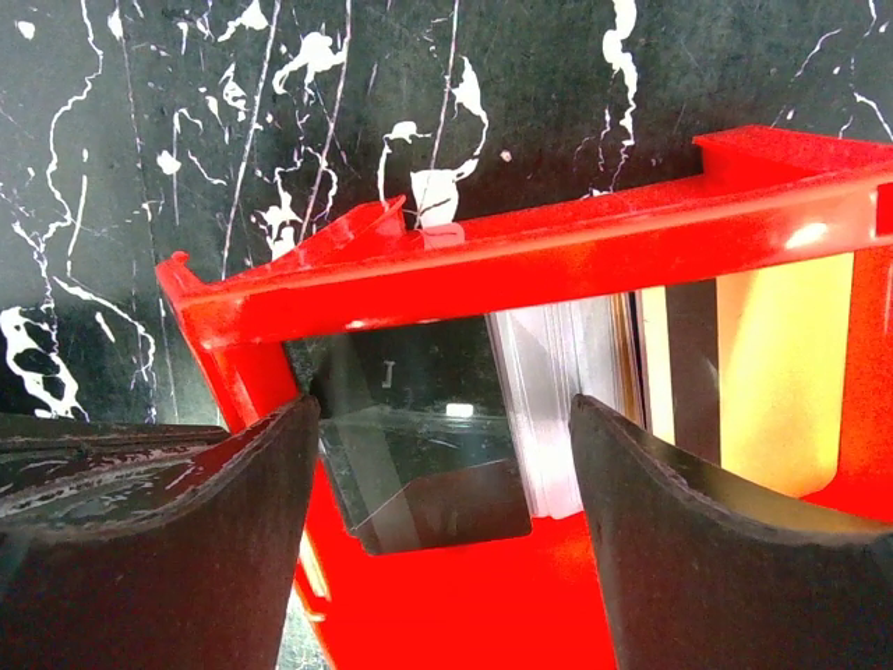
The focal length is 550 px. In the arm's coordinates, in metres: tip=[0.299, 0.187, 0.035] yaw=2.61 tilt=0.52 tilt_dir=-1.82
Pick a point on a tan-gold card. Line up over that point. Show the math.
Tan-gold card: pixel (775, 363)
Spot straight below the gripper: (449, 401)
Error right in the picture ≈ 0.084 m
Error up in the picture ≈ 0.016 m
Picture right, in the arm's axes = (cos(yaw), sin(yaw)) = (cos(2.61), sin(2.61)) = (-0.862, 0.507)
Picture up, in the arm's axes = (-sin(yaw), cos(yaw)) = (-0.507, -0.862)
Move = error right · picture right + error up · picture up = 0.084 · (-0.862, 0.507) + 0.016 · (-0.507, -0.862) = (-0.081, 0.029) m
Target = tip + move = (0.299, 0.187) + (-0.081, 0.029) = (0.218, 0.216) m
Distance to move = √((-0.081)² + 0.029²) = 0.086 m
Lined up already (within 0.02 m)? 0.086 ≥ 0.02, so no
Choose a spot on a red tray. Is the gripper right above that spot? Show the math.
Red tray: pixel (558, 251)
Spot straight below the gripper: (449, 401)
Error right in the picture ≈ 0.025 m
Error up in the picture ≈ 0.056 m
Picture right, in the arm's axes = (cos(yaw), sin(yaw)) = (cos(2.61), sin(2.61)) = (-0.862, 0.507)
Picture up, in the arm's axes = (-sin(yaw), cos(yaw)) = (-0.507, -0.862)
Move = error right · picture right + error up · picture up = 0.025 · (-0.862, 0.507) + 0.056 · (-0.507, -0.862) = (-0.050, -0.036) m
Target = tip + move = (0.299, 0.187) + (-0.050, -0.036) = (0.249, 0.151) m
Distance to move = √((-0.050)² + (-0.036)²) = 0.062 m
Lined up (within 0.02 m)? 0.062 ≥ 0.02, so no
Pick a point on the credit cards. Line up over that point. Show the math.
Credit cards: pixel (558, 378)
Spot straight below the gripper: (449, 401)
Error right in the picture ≈ 0.030 m
Error up in the picture ≈ 0.007 m
Picture right, in the arm's axes = (cos(yaw), sin(yaw)) = (cos(2.61), sin(2.61)) = (-0.862, 0.507)
Picture up, in the arm's axes = (-sin(yaw), cos(yaw)) = (-0.507, -0.862)
Move = error right · picture right + error up · picture up = 0.030 · (-0.862, 0.507) + 0.007 · (-0.507, -0.862) = (-0.029, 0.009) m
Target = tip + move = (0.299, 0.187) + (-0.029, 0.009) = (0.270, 0.196) m
Distance to move = √((-0.029)² + 0.009²) = 0.030 m
Lined up already (within 0.02 m)? 0.030 ≥ 0.02, so no
